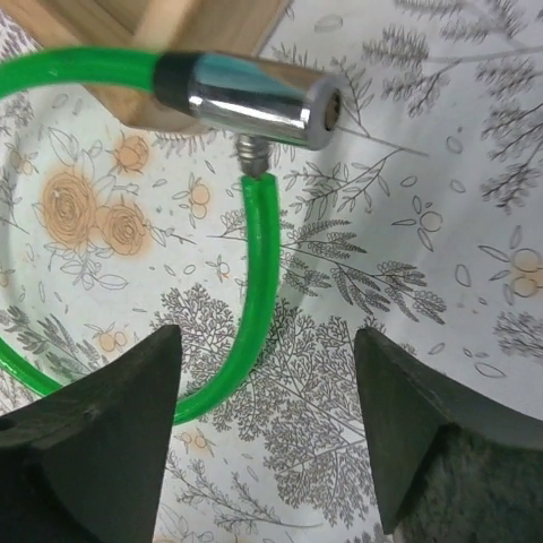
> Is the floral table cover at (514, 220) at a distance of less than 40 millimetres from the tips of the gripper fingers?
Nope.
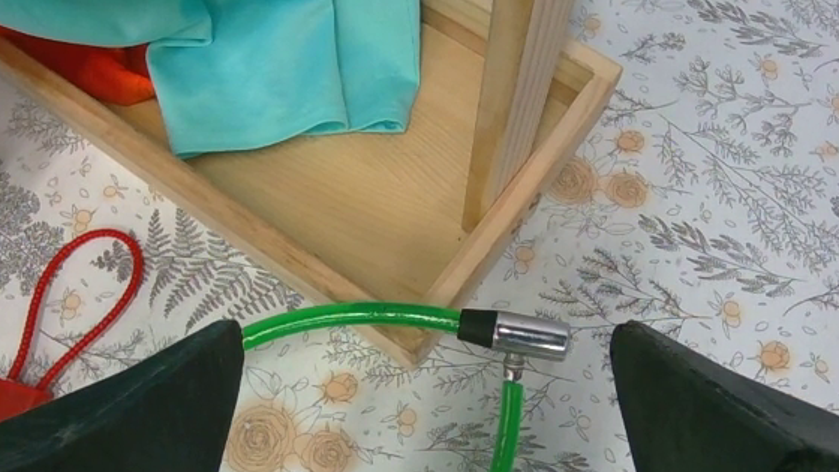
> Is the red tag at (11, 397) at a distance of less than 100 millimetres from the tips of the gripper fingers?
Nope.
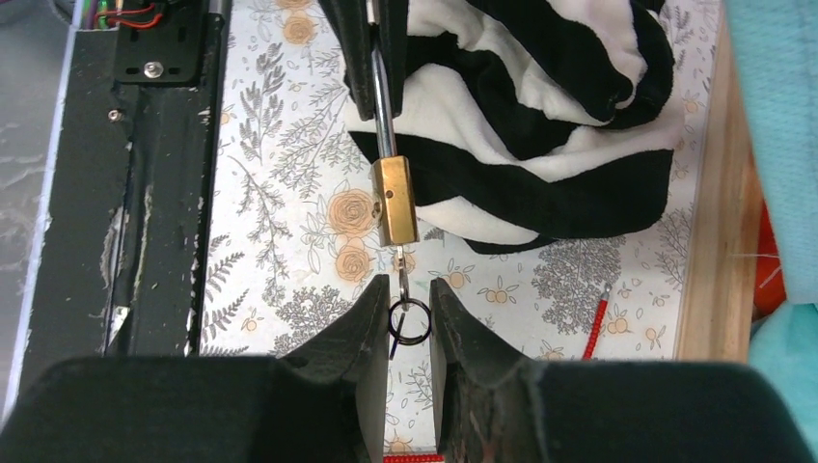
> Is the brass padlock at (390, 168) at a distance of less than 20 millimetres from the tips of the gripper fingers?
Nope.
